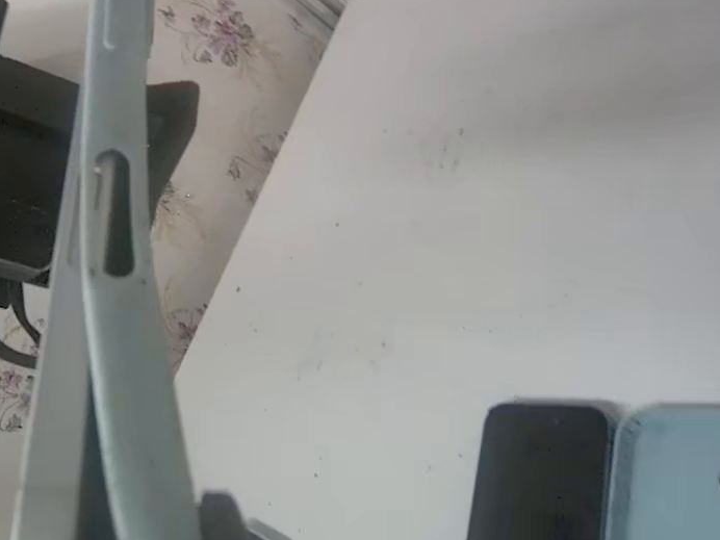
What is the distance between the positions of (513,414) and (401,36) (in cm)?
42.1

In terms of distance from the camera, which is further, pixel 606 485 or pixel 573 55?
pixel 573 55

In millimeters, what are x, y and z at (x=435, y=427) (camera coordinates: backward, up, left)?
(-475, -84, -37)

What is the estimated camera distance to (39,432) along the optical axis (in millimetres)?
85

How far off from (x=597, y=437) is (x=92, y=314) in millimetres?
334

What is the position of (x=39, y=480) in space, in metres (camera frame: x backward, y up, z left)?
(-0.083, -0.024, 0.038)

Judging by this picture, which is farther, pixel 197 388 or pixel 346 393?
pixel 197 388

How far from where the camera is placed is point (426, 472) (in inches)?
18.32

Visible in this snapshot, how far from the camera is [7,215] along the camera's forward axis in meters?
0.215

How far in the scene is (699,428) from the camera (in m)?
0.368

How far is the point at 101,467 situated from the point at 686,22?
480 millimetres

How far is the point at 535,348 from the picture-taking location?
448 millimetres

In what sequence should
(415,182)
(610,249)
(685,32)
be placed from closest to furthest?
(610,249) → (685,32) → (415,182)

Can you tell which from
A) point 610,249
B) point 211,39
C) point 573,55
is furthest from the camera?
point 211,39

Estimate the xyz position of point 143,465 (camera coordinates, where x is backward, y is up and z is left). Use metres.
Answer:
(-0.083, -0.021, 0.026)

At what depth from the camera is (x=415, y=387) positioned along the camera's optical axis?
1.637ft

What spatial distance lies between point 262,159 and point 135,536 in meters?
0.826

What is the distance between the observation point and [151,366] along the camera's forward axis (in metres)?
0.090

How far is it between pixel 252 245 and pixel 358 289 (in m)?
0.205

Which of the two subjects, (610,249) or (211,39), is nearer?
(610,249)

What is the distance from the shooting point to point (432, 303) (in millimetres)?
525

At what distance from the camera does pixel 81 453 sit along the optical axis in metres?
0.086

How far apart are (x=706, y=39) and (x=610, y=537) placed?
26.7cm
